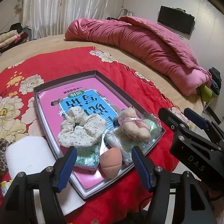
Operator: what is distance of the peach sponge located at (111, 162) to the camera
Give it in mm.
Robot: roughly 151 millimetres
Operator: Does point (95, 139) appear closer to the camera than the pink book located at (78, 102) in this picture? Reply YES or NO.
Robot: YES
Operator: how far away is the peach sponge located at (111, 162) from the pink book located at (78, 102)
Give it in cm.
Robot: roughly 18.3 centimetres
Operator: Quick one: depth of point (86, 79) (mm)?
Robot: roughly 348 millimetres
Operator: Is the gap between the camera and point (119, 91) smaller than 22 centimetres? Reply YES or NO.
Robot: NO
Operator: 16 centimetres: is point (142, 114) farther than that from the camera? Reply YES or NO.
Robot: YES
